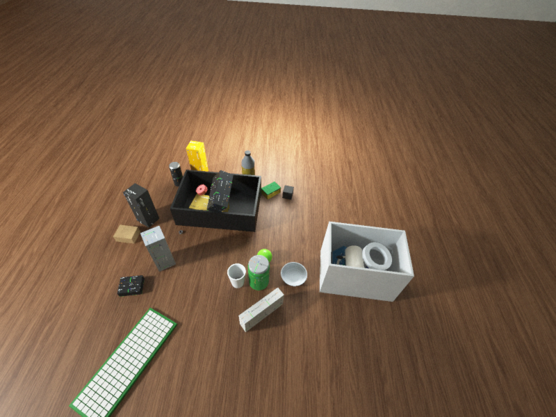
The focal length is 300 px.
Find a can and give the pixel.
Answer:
(176, 173)

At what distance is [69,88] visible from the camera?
2159 millimetres

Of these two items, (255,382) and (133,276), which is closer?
(255,382)

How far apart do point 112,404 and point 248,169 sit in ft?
3.498

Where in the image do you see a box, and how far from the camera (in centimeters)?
(141, 204), 128.5 centimeters

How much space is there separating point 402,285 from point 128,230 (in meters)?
1.168

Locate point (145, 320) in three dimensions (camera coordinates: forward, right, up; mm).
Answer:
(1106, -493, -416)

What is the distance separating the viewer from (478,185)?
168.6cm

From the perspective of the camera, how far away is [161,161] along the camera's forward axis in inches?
66.75

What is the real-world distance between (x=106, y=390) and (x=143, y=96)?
1873 millimetres

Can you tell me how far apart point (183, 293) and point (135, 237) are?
1.204 ft

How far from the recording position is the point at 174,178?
1528 millimetres

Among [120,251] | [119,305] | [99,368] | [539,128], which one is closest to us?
[99,368]

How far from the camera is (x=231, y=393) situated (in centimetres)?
97.9

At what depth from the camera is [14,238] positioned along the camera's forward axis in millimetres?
1326

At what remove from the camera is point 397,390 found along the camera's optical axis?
3.298ft

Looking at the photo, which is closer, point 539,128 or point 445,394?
point 445,394

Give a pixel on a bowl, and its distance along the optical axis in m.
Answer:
(294,274), 1.267 m

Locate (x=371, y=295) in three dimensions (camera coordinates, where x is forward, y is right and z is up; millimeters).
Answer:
(1189, 374, -346)

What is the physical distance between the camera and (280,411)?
953 mm
